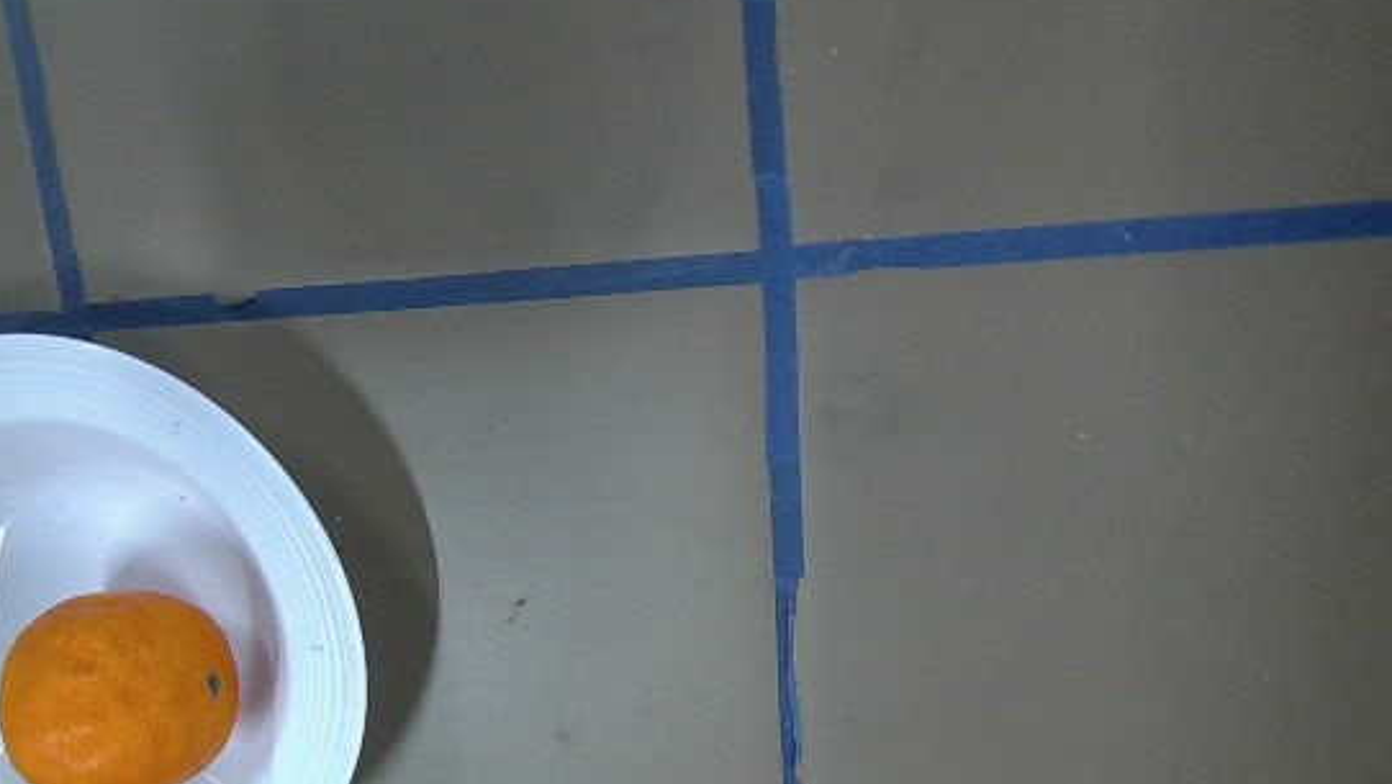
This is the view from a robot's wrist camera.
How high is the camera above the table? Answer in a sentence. The camera is 0.372 m above the table.
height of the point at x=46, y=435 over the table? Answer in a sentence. Relative to the table, the height of the point at x=46, y=435 is 0.026 m.
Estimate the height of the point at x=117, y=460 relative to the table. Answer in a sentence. Measured up from the table, the point at x=117, y=460 is at 0.020 m.
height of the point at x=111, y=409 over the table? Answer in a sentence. The point at x=111, y=409 is 0.032 m above the table.
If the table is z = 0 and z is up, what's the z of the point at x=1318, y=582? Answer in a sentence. Measured up from the table, the point at x=1318, y=582 is at 0.000 m.
